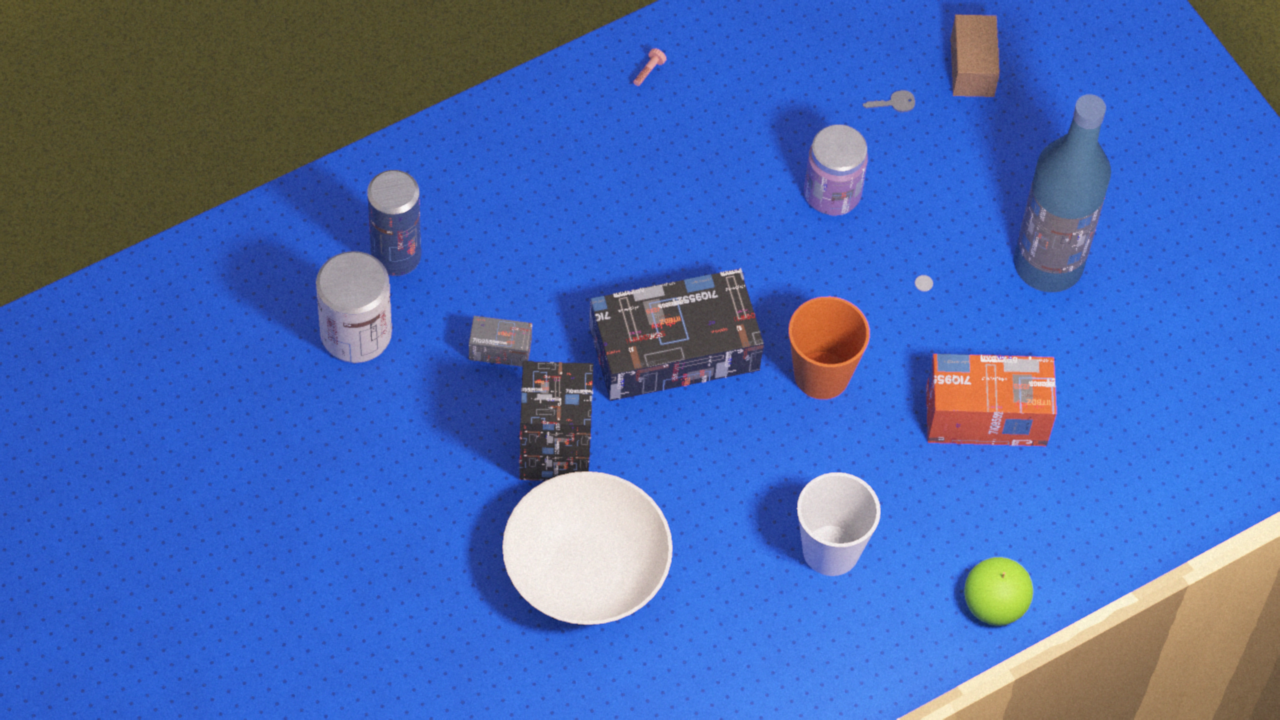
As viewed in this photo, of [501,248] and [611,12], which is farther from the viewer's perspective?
[611,12]

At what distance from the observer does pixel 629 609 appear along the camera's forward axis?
3.510 meters

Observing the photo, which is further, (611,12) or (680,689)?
(611,12)

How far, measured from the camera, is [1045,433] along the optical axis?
3.631 m

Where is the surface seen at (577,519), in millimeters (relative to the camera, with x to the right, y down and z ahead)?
(-63, 162, 3585)

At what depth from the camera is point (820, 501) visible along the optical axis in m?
3.557

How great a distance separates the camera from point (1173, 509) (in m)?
3.626

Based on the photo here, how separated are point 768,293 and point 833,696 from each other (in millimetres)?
464

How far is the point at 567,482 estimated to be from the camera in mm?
3567

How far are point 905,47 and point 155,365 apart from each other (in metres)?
0.896

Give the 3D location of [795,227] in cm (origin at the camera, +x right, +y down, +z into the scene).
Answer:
(16.6, -14.1, 377.3)

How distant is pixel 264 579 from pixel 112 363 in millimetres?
297

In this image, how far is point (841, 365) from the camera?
3588mm

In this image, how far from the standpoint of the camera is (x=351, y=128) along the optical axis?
459.7 centimetres

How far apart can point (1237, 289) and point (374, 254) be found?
35.99 inches

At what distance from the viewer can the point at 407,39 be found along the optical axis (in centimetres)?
466.8

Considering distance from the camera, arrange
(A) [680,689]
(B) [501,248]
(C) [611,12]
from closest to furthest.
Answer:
(A) [680,689]
(B) [501,248]
(C) [611,12]
